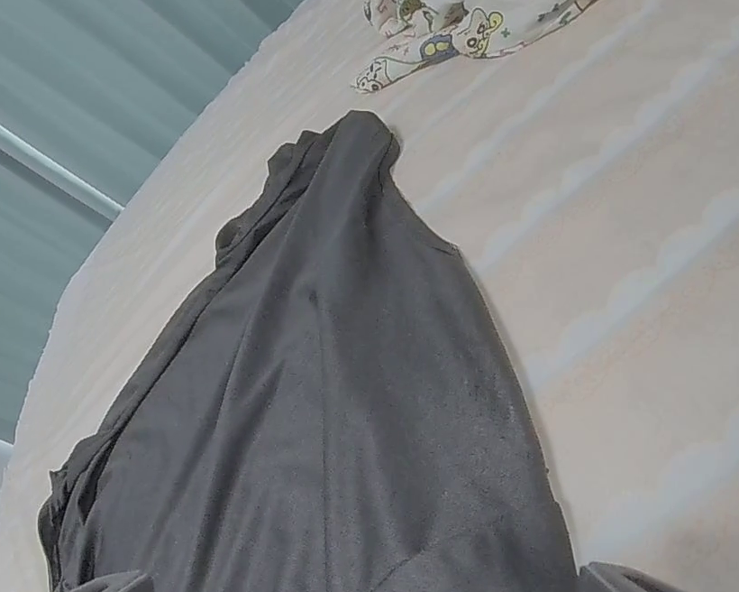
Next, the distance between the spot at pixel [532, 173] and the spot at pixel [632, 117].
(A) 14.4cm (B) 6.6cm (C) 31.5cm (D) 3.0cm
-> B
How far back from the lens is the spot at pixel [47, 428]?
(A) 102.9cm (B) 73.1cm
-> B
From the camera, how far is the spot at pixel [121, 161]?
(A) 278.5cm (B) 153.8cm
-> B
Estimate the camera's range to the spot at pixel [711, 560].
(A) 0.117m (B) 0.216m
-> A
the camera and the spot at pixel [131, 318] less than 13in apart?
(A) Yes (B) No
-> B
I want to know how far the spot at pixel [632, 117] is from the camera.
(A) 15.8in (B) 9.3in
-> B
